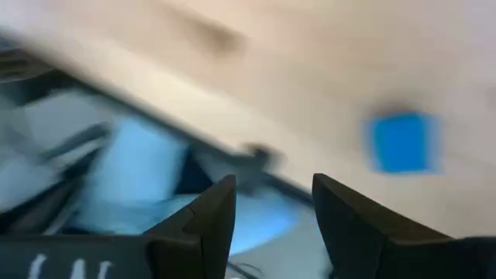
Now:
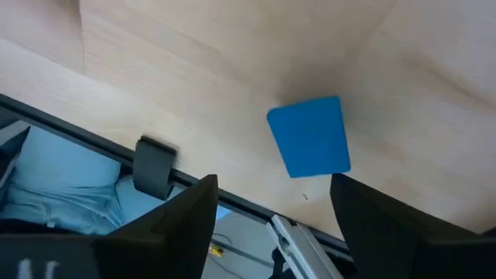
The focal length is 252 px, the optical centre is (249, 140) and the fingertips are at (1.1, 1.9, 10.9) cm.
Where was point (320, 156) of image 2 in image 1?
[410, 155]
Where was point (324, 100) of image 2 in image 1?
[415, 115]
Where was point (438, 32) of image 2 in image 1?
out of view
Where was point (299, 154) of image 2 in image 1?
[393, 153]
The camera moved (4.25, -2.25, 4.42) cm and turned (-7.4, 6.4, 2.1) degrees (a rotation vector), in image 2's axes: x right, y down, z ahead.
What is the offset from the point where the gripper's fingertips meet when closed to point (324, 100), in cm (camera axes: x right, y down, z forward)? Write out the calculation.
Match in image 1: (415, 115)
Lens distortion: small
With the camera's turn undone = (415, 115) rotated by (7.4, -6.4, -2.1) degrees = (379, 79)
Disparity in x = 379 − 324 = 55 px
Pixels from centre = 379 − 249 = 130 px
Depth = (focal length × move right − pixels from centre × move ahead) / disparity = (252 × 4.25 − 130 × 4.42) / 55 = (1071 − 574.6) / 55 = 496.4 / 55 = 9.0 cm
Right of the camera = (x − centre x) × depth / focal length = (324 − 249) × 9.0 / 252 = 2.7 cm
Down from the camera = (y − centre y) × depth / focal length = (100 − 140) × 9.0 / 252 = -1.4 cm
From the fingertips = (right, down, depth) − fingertips = (2.7, -1.4, 9.0) − (1.1, 1.9, 10.9) = (1.6, -3.3, -1.9) cm
Is that point where the fingertips would close? no
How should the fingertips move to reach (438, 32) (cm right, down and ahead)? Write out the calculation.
Match in image 1: out of view, so can't triangulate
Estimated depth ≈ 9.1 cm
Right of the camera = (x − centre x) × depth / focal length = (438 − 249) × 9.1 / 252 = 6.8 cm
Down from the camera = (y − centre y) × depth / focal length = (32 − 140) × 9.1 / 252 = -3.9 cm
From the fingertips = (right, down, depth) − fingertips = (6.8, -3.9, 9.1) − (1.1, 1.9, 10.9) = (5.7, -5.8, -1.8) cm
Is that point where the fingertips would close? no
